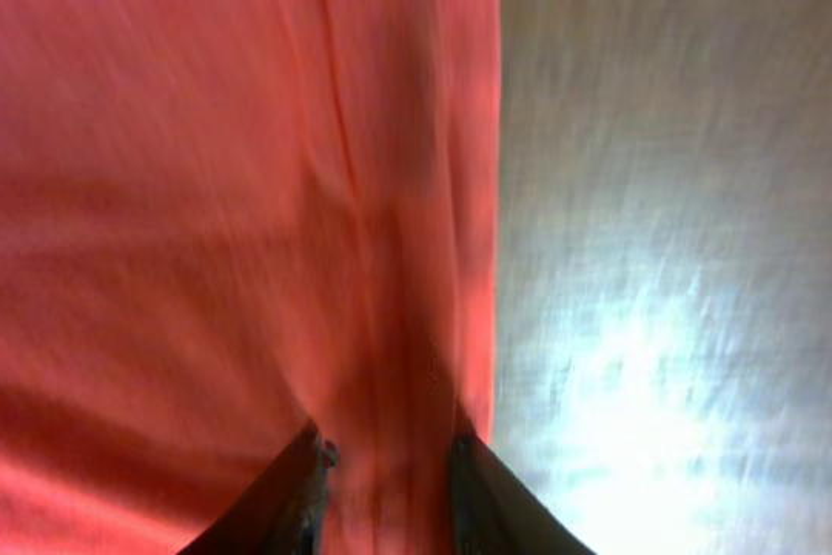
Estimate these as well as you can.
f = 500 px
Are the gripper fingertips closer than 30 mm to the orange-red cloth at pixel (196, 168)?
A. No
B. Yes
A

